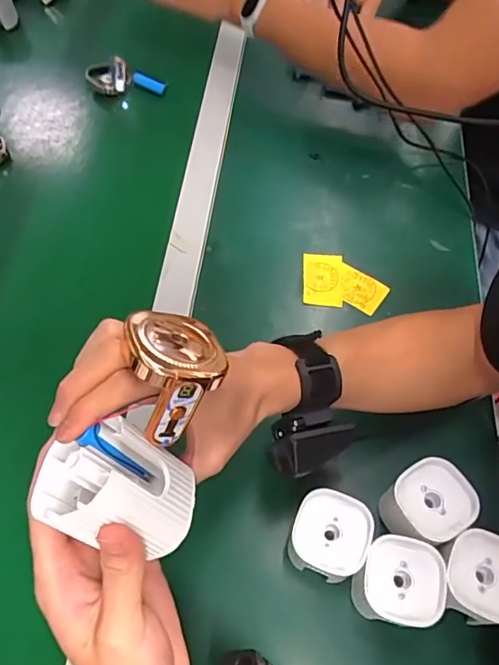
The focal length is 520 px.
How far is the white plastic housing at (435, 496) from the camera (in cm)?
40.6
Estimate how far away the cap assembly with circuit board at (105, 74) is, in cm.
71.3
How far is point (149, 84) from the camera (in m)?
0.722
